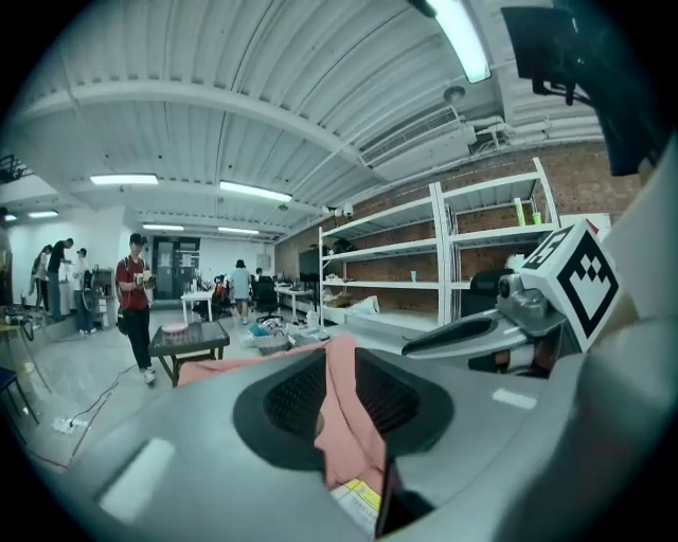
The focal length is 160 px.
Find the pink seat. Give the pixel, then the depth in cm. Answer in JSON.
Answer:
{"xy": [341, 372], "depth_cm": 53.1}

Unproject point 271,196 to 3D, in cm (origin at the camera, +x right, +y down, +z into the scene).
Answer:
(-114.6, -130.2, 251.1)

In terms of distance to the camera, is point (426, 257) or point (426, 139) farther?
point (426, 257)

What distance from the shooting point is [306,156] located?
6.843 feet

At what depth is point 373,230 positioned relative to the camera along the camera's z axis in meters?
2.53

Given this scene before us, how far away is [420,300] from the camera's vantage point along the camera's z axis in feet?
6.83

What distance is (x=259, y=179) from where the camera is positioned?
2.54 meters

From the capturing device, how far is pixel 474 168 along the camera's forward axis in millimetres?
1440

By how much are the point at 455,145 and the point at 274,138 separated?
2.21m

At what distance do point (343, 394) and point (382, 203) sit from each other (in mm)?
2732

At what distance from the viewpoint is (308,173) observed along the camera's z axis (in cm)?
252.1

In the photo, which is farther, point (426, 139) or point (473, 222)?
point (473, 222)

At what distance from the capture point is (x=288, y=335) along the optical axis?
6.988 ft

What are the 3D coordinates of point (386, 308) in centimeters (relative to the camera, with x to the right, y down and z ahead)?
(73.8, 57.4, 235.1)

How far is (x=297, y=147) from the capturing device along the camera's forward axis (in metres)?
1.89

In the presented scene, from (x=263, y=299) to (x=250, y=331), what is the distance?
2259 mm

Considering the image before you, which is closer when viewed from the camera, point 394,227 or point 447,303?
point 447,303

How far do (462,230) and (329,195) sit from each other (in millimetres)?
2724
